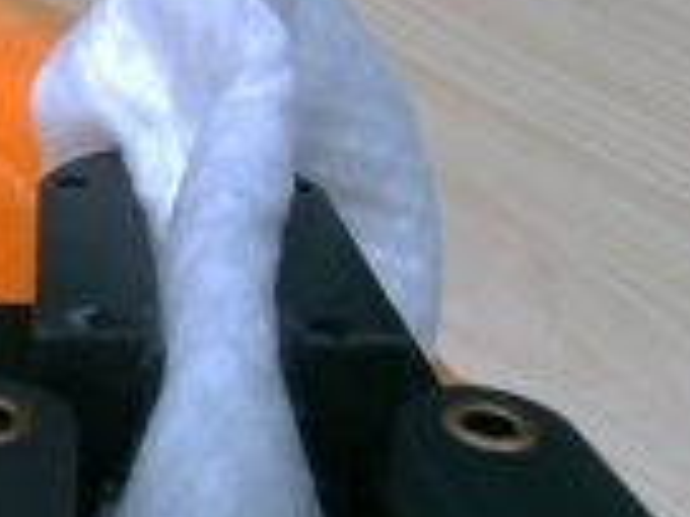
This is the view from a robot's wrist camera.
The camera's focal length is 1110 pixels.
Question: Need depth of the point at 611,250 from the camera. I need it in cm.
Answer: 26.1 cm.

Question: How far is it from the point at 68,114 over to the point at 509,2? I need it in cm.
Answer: 23.7 cm.

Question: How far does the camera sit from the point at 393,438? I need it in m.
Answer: 0.073 m.

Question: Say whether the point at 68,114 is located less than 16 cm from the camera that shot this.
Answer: Yes.

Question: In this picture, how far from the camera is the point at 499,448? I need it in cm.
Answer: 7.1 cm.

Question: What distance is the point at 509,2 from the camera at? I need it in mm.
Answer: 322 mm.

